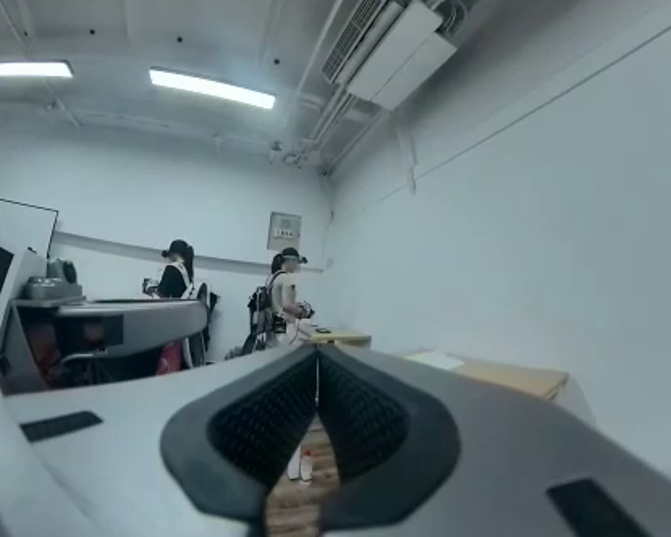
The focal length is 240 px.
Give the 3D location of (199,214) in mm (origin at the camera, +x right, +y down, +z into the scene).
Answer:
(-1867, -695, 2997)

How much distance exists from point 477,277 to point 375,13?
76.41 inches

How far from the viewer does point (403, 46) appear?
1355 mm

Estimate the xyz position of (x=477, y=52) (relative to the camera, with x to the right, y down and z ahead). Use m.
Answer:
(1.214, -1.670, 1.358)

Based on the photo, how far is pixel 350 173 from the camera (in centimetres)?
335.1

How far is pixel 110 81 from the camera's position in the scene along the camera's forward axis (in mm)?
1781

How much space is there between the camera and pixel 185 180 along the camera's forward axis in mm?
2898

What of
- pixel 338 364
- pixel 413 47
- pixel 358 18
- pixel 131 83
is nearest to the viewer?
pixel 338 364

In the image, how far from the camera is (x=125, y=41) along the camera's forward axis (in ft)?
4.451

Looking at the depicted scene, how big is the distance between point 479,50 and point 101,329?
251.5cm

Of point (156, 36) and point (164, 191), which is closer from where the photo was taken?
point (156, 36)

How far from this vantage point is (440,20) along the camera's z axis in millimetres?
1093

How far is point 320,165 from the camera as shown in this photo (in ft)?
12.200

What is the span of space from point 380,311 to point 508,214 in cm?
149.9

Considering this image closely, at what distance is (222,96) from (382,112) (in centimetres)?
175.4

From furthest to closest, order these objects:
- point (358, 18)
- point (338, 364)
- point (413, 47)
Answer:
point (413, 47) > point (358, 18) > point (338, 364)

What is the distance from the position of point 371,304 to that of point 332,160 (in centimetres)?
225.7

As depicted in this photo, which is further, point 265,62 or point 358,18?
point 265,62

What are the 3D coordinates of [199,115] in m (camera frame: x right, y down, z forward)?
(-1.884, -2.056, 2.638)

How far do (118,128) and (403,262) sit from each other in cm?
425.0

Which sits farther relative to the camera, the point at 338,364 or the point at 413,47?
the point at 413,47

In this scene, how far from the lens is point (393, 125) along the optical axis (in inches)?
88.49

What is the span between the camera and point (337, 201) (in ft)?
12.139
